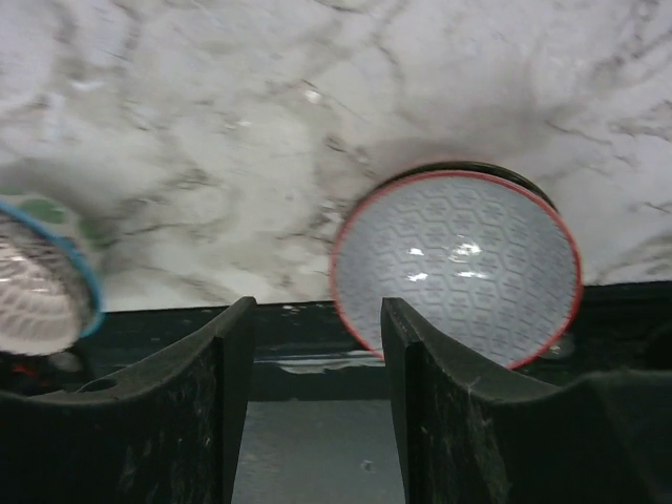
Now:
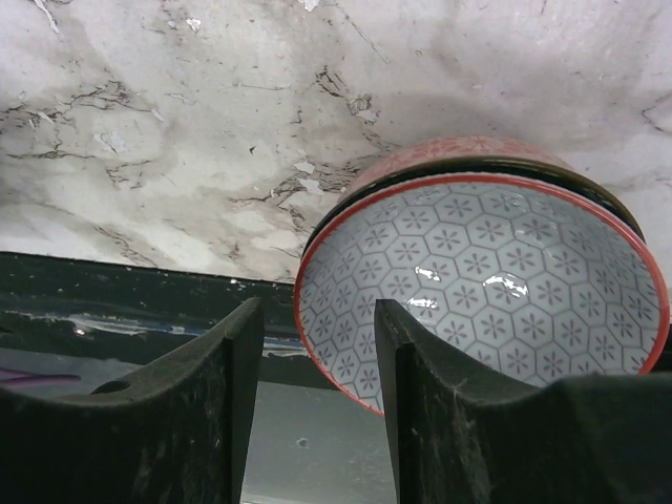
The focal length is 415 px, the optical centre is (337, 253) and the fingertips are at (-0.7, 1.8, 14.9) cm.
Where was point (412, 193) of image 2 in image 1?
[397, 200]
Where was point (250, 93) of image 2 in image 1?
[284, 160]
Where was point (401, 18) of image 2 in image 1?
[372, 96]
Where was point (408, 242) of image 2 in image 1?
[408, 241]
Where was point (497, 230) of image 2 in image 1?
[467, 219]
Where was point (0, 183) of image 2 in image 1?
[118, 255]
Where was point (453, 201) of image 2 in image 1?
[430, 204]
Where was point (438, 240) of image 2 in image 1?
[429, 236]
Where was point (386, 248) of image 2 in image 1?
[394, 248]
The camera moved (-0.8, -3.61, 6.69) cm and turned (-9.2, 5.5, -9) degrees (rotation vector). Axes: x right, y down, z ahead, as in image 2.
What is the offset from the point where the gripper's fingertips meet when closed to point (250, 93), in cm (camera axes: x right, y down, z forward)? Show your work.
In image 1: (284, 160)
Lens distortion: small
Corrected for the turn = (284, 160) rotated by (9.2, -5.5, 9) degrees = (261, 74)
Disparity in y = 74 - 93 = -19 px
Pixels from centre = 74 - 253 = -179 px
Depth = (focal length * move down - pixels from centre * move ahead) / disparity = (415 * (-3.61) - (-179) * 6.69) / (-19) = (-1498.15 - (-1197.51)) / (-19) = -300.64 / (-19) = 15.8 cm
Right of the camera = (x - centre x) * depth / focal length = (250 - 337) * 15.8 / 415 = -3.3 cm
Down from the camera = (y - centre y) * depth / focal length = (93 - 253) * 15.8 / 415 = -6.1 cm
From the fingertips = (right, down, depth) - fingertips = (-3.3, -6.1, 15.8) - (-0.7, 1.8, 14.9) = (-2.6, -7.9, 0.9) cm
Would the fingertips close on that exact spot? no
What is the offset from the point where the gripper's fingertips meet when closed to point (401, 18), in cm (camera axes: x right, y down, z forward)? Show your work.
In image 1: (372, 96)
Lens distortion: small
Corrected for the turn = (372, 96) rotated by (9.2, -5.5, 9) degrees = (365, 21)
Disparity in x = 365 - 401 = -36 px
Pixels from centre = 365 - 337 = 28 px
Depth = (focal length * move right - pixels from centre * move ahead) / disparity = (415 * (-0.8) - 28 * 6.69) / (-36) = (-332 - 187.32) / (-36) = -519.32 / (-36) = 14.4 cm
Right of the camera = (x - centre x) * depth / focal length = (401 - 337) * 14.4 / 415 = 2.2 cm
Down from the camera = (y - centre y) * depth / focal length = (18 - 253) * 14.4 / 415 = -8.2 cm
From the fingertips = (right, down, depth) - fingertips = (2.2, -8.2, 14.4) - (-0.7, 1.8, 14.9) = (2.9, -10.0, -0.5) cm
Would the fingertips close on that exact spot? no
